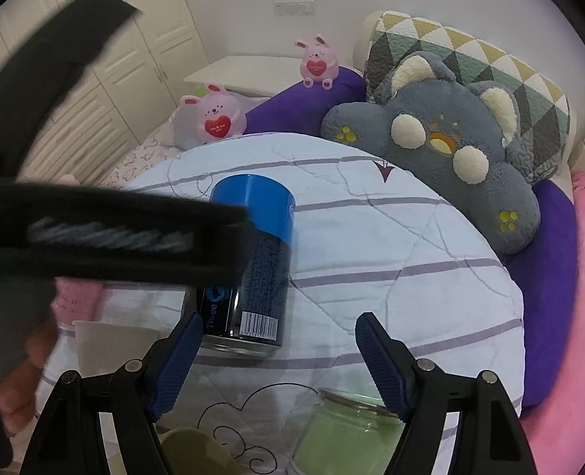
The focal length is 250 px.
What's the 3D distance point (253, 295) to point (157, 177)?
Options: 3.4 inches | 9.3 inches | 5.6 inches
9.3 inches

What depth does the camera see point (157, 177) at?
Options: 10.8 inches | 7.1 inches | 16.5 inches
10.8 inches

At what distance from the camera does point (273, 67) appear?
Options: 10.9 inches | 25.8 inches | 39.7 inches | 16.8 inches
39.7 inches

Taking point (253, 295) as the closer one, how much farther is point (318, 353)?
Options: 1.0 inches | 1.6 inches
1.0 inches

